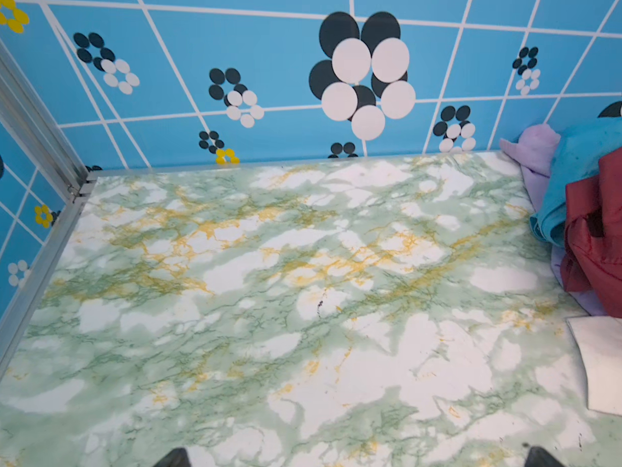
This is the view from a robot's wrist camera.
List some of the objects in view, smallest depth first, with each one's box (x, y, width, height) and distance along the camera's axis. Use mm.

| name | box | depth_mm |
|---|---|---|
| purple cloth | [551, 245, 56, 71] | 397 |
| purple cloth | [500, 124, 60, 88] | 551 |

